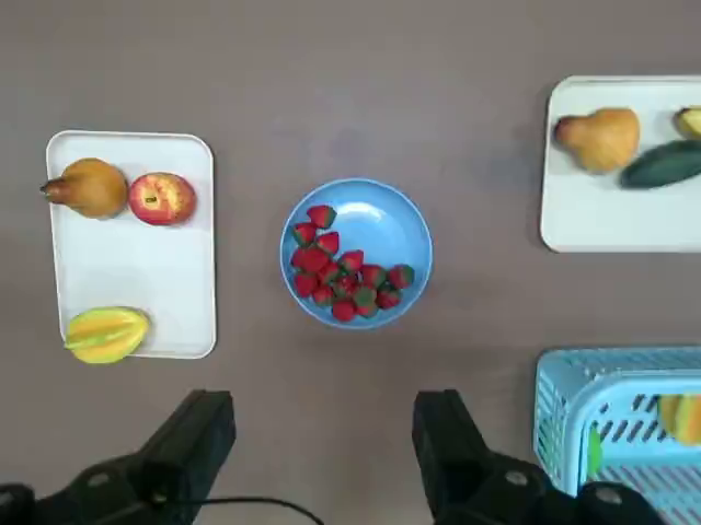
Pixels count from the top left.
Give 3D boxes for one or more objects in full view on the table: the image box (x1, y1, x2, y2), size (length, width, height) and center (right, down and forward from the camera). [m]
- blue bowl: [280, 178, 433, 329]; [0.195, 0.194, 0.020]; [0.007, -0.012, 0.566] m

